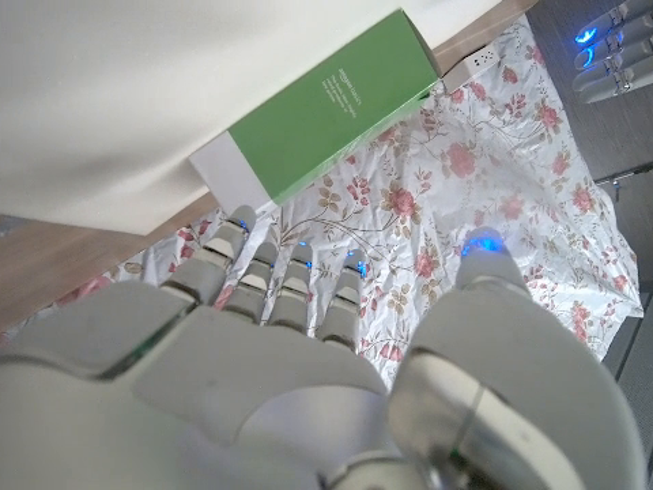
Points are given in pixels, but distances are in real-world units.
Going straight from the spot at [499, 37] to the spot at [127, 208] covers 39.1 inches.
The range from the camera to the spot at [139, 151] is 7.6 inches.
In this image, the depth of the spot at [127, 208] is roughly 9.7 inches.
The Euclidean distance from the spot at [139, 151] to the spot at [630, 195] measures 93.7 inches.
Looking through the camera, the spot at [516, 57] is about 33.7 inches away.
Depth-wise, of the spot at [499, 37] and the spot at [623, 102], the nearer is the spot at [499, 37].
